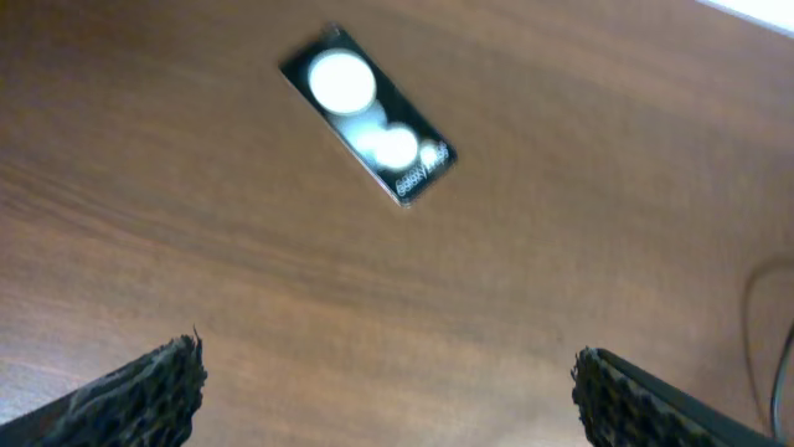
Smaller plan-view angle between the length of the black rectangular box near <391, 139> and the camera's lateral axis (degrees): 47
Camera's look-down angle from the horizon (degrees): 77
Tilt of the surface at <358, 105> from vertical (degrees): 89
